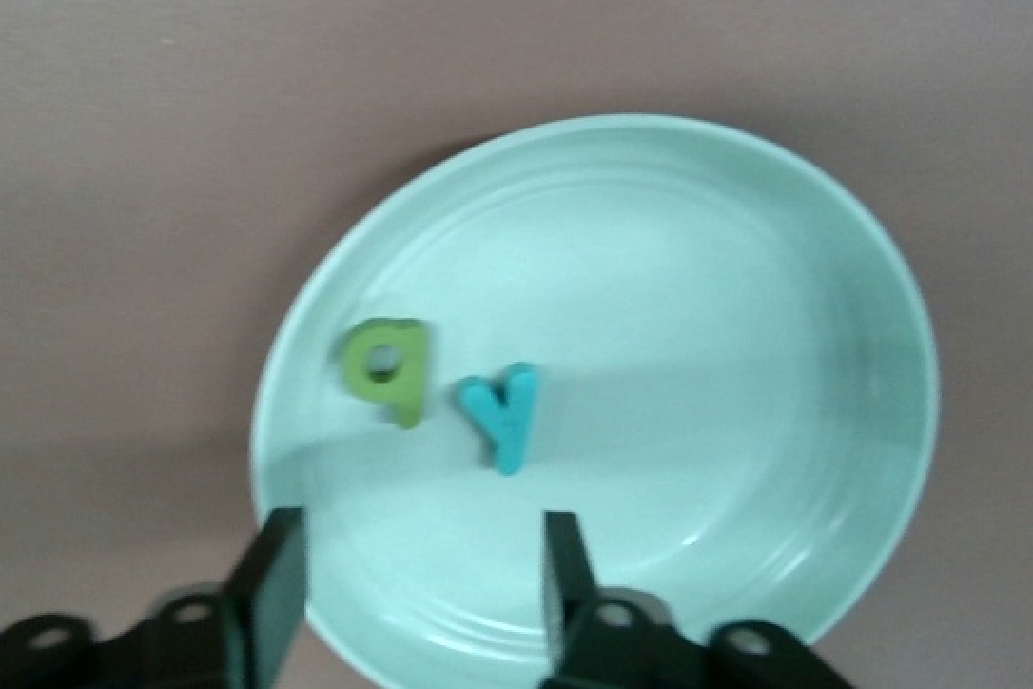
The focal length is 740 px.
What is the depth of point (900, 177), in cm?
22.1
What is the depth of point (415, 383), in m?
0.216
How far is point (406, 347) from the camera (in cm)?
21.2
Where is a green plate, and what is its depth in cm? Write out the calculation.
Pixel: (720, 322)
Endpoints: (257, 505), (924, 310)
Size in the image = √((924 − 257)² + (505 − 310)²) = 695 px
Real size ≈ 19.3 cm
Distance from the camera = focal length × real size / size in the image = 740 × 19.3 / 695 = 20.5 cm
